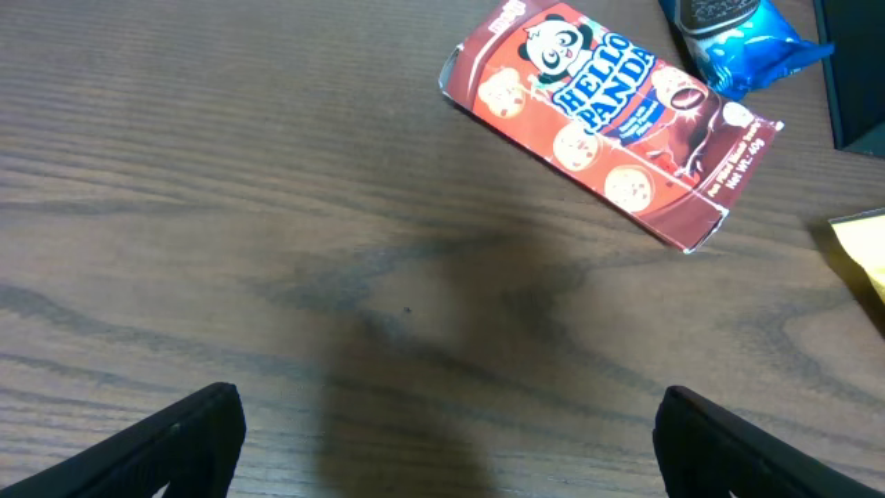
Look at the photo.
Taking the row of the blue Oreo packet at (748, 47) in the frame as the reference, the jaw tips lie below it.
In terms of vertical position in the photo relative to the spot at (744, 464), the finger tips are further up.
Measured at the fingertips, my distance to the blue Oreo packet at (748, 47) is 24 cm.
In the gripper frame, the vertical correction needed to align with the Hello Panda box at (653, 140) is 3 cm up.
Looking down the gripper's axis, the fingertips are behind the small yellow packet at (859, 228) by 12 cm.
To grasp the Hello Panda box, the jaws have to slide right.
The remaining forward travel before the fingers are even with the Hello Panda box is 13 cm.
